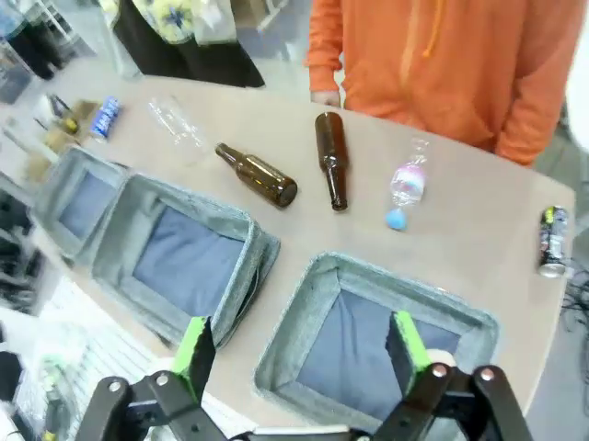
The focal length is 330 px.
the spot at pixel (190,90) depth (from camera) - 79.2 centimetres
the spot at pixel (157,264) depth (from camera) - 59.9 centimetres
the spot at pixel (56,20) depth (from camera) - 309.5 centimetres
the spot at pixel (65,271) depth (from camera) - 66.3 centimetres
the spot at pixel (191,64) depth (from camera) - 96.9 centimetres
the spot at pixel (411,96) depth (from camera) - 56.3 centimetres
